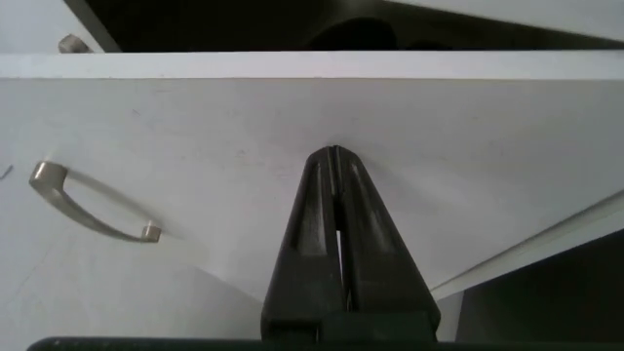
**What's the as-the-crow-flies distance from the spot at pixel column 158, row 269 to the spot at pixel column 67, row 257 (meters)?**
Around 0.327 meters.

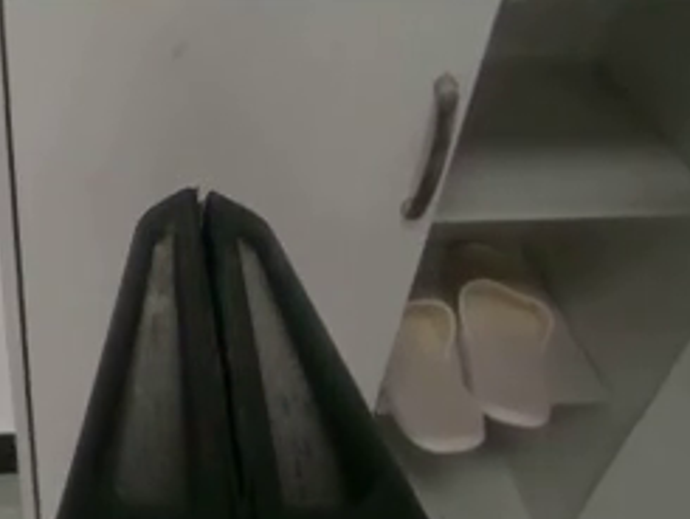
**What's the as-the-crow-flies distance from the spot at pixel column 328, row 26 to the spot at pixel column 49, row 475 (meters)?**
Around 0.406 meters.

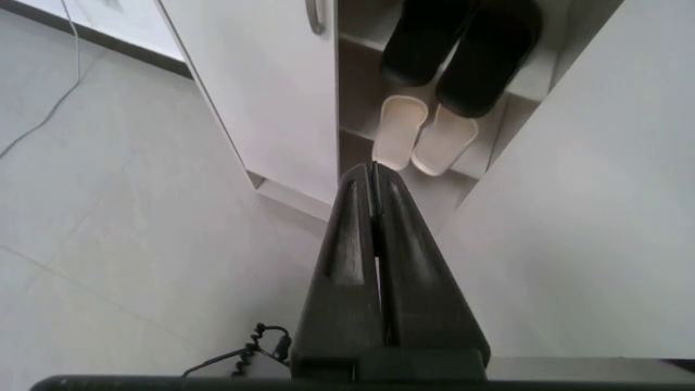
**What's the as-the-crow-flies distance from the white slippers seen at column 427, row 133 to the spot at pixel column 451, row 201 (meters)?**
Around 0.259 meters.

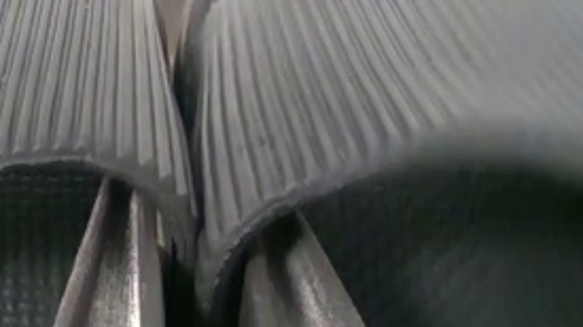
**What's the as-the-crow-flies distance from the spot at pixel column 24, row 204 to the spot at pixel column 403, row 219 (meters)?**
Around 0.068 meters.

